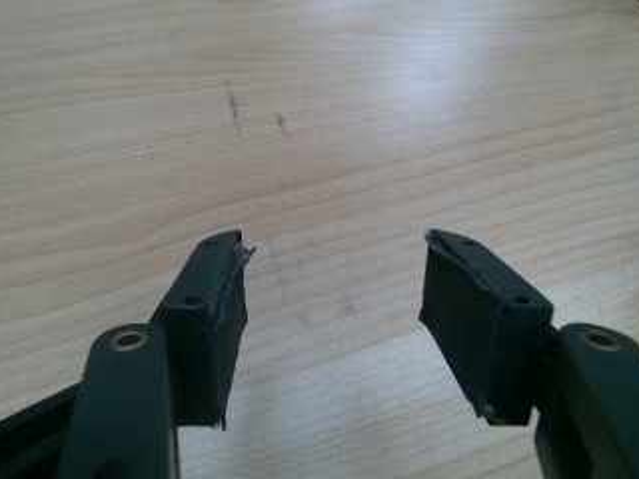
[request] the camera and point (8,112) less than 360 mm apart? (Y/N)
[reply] Y
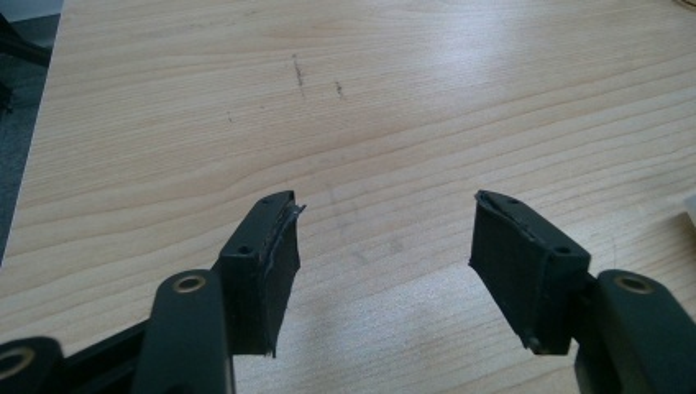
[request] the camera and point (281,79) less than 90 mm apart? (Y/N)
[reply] N
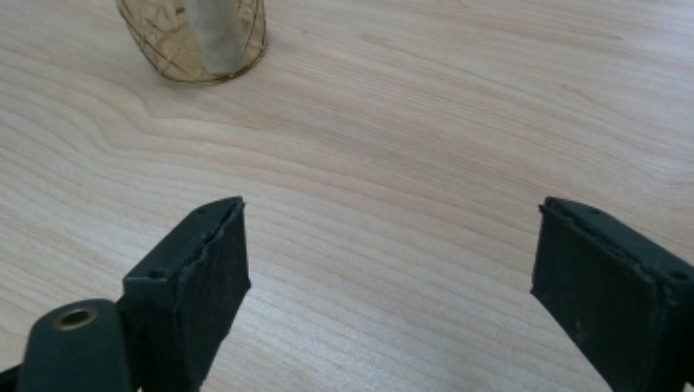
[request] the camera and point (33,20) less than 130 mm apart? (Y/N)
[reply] N
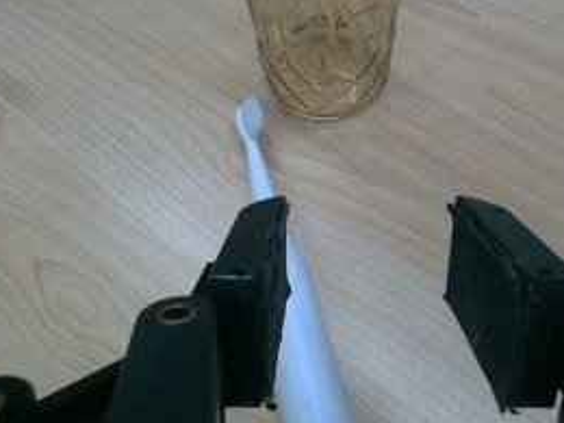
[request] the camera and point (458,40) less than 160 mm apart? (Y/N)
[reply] N
